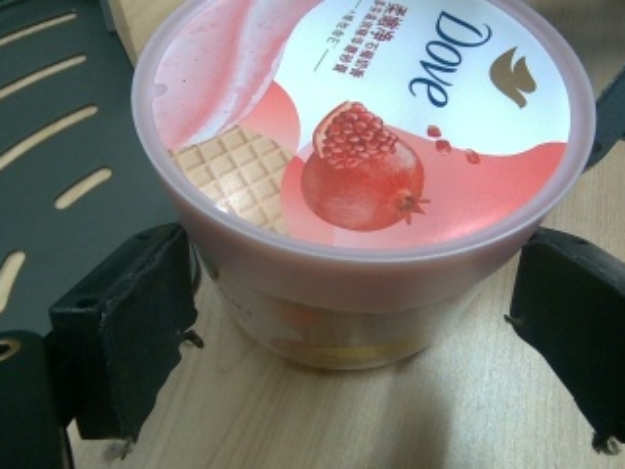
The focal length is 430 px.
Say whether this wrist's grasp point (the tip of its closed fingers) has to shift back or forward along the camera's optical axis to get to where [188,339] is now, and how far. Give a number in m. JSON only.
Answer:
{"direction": "forward", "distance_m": 0.025}

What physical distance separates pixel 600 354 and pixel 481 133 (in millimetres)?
41

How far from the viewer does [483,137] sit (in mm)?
73

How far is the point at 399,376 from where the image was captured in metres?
0.13

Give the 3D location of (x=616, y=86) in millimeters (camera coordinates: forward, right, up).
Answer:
(95, 69, 34)

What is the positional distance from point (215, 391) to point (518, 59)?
0.12 m

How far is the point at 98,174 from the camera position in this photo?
0.18m

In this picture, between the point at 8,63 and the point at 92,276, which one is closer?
the point at 92,276

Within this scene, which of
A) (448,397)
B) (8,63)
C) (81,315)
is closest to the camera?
(81,315)

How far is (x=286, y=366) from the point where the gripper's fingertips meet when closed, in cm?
4.5

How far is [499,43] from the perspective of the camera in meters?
0.08

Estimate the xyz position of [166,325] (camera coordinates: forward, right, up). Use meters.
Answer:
(0.085, -0.029, -0.018)

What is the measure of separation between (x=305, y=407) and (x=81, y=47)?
0.692ft

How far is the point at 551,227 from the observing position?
0.521ft

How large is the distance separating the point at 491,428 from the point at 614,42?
0.674ft

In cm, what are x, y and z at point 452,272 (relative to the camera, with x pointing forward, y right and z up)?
(6.8, 2.2, -0.6)

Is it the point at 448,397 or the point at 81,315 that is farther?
the point at 448,397

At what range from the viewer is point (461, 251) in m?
0.06

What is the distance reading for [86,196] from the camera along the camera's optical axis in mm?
171

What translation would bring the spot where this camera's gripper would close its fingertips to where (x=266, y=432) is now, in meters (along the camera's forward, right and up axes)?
(0.013, -0.024, -0.051)

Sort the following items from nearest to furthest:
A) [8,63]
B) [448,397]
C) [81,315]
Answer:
[81,315]
[448,397]
[8,63]

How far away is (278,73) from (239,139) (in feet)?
0.06

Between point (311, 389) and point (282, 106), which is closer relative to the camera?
point (282, 106)

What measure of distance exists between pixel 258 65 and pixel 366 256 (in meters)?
0.04

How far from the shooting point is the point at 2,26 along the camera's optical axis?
0.757 ft

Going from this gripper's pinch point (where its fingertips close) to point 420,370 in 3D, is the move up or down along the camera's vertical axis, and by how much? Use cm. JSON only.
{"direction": "down", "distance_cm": 3.5}

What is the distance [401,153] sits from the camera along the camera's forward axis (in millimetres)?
71
